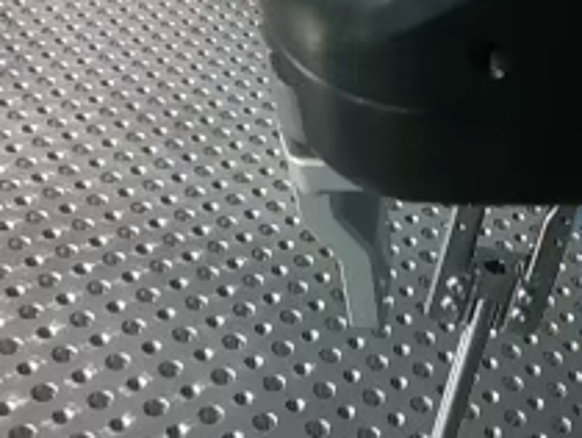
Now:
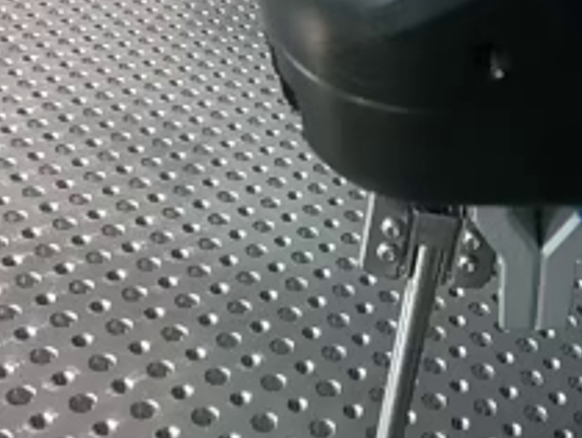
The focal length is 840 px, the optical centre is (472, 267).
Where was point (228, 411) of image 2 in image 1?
[285, 417]
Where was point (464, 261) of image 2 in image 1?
[517, 314]
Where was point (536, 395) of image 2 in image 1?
[561, 406]
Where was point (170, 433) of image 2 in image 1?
[235, 437]
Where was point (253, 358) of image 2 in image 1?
[305, 366]
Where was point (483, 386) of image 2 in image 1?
[513, 397]
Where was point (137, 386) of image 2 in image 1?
[202, 392]
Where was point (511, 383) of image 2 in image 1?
[538, 395]
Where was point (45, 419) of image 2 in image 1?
[123, 422]
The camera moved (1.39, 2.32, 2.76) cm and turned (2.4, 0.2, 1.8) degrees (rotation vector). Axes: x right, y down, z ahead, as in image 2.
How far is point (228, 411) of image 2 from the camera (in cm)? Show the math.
Match in image 1: (285, 417)
Lens distortion: small
With the camera's turn undone = (285, 417) rotated by (-2.4, -0.2, -1.8) degrees = (286, 460)
Shift in x = 286 - 228 = 58 px
Pixels from centre = 286 - 472 = -186 px
Depth = (focal length × move right - pixels from centre × move ahead) / shift = (840 × 1.39 - (-186) × 2.76) / 58 = (1167.6 - (-513.36)) / 58 = 1680.96 / 58 = 29.0 cm
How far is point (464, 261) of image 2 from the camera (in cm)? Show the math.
Match in image 1: (517, 314)
Lens distortion: small
With the camera's turn undone = (517, 314) rotated by (-2.4, -0.2, -1.8) degrees = (516, 348)
Shift in y = 348 - 261 = 87 px
Pixels from centre = 348 - 267 = 81 px
Depth = (focal length × move down - pixels from centre × move ahead) / shift = (840 × 2.32 - 81 × 2.76) / 87 = (1948.8 - 223.56) / 87 = 1725.24 / 87 = 19.8 cm
